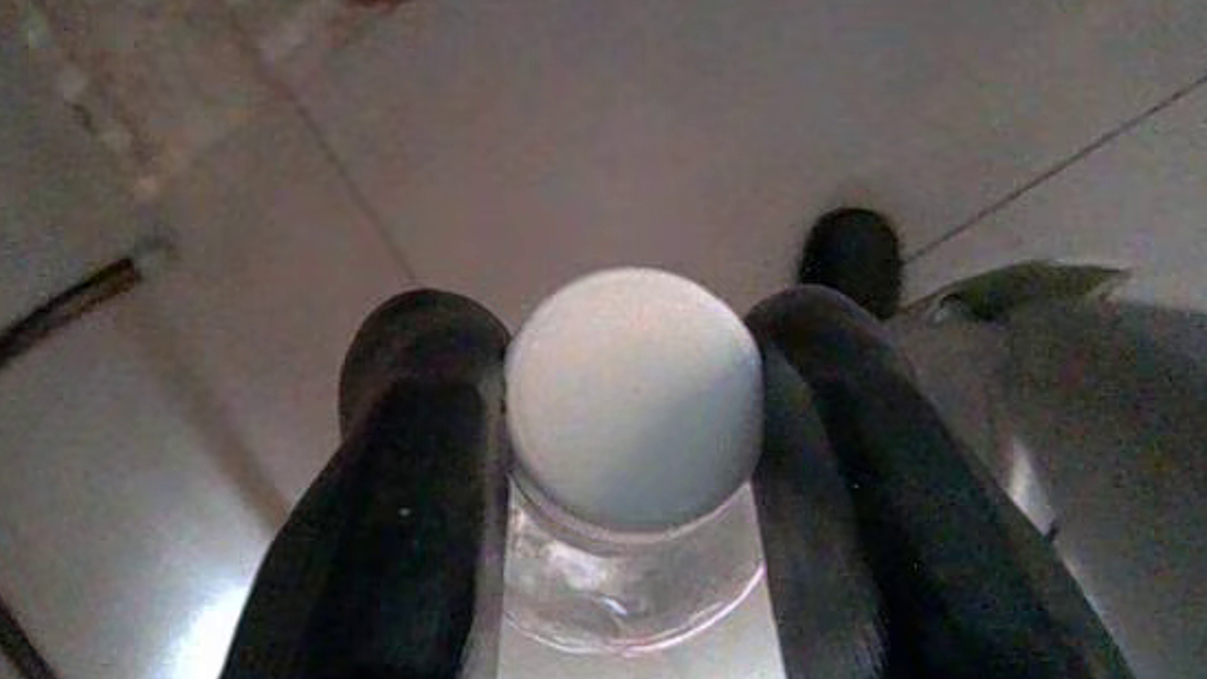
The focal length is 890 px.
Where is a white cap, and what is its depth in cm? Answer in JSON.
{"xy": [632, 370], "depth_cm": 8.8}
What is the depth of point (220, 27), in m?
0.708
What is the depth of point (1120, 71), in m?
0.608
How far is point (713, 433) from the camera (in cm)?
8.6
